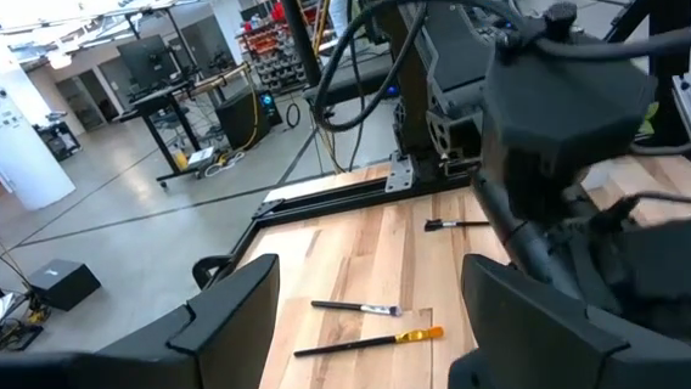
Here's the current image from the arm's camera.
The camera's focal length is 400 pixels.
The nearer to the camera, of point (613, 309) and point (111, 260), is point (613, 309).
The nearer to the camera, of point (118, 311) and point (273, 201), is point (273, 201).
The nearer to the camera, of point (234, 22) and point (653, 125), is point (653, 125).
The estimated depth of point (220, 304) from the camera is 7.3 cm.
